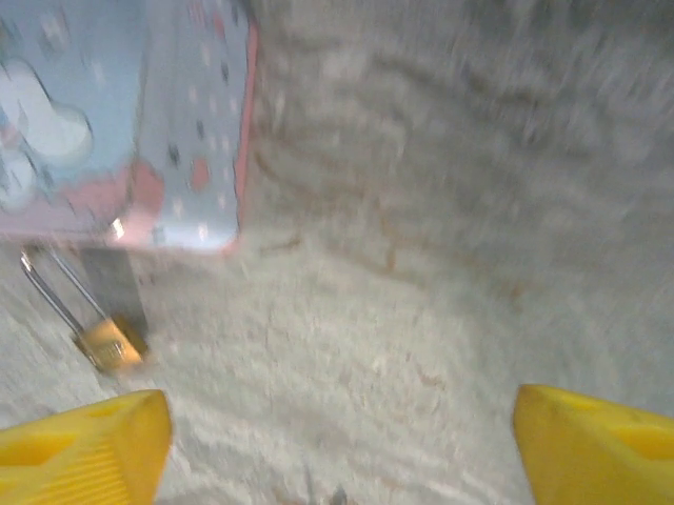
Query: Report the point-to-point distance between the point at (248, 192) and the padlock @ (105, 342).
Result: approx. 10.2 centimetres
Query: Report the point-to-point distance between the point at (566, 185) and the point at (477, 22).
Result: approx. 8.1 centimetres
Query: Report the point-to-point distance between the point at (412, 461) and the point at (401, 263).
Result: approx. 8.2 centimetres
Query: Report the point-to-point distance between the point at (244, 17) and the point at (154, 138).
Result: approx. 9.4 centimetres
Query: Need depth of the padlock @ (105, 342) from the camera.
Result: approx. 20.2 centimetres
